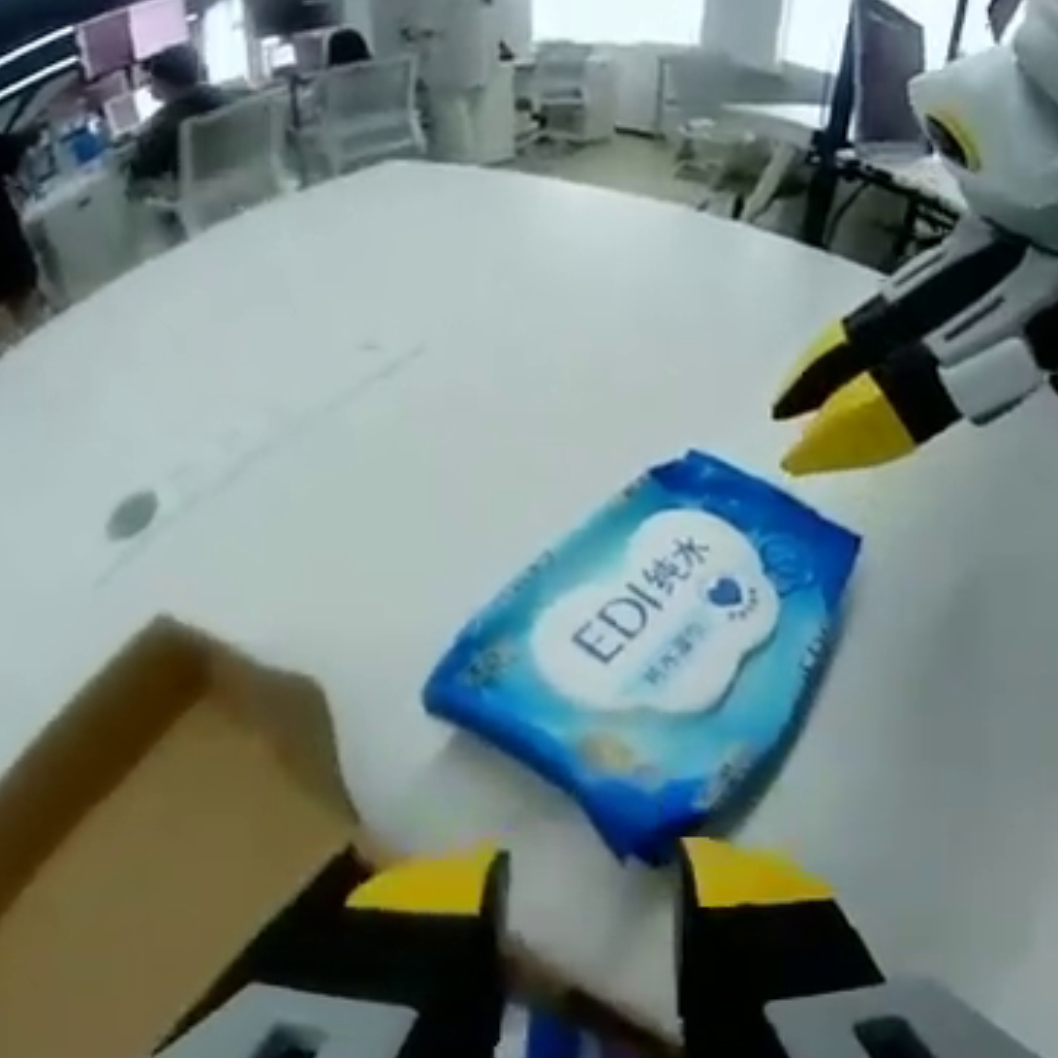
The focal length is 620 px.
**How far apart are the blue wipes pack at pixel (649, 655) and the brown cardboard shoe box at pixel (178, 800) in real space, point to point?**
20 cm.

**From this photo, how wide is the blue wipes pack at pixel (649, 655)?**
12 cm.

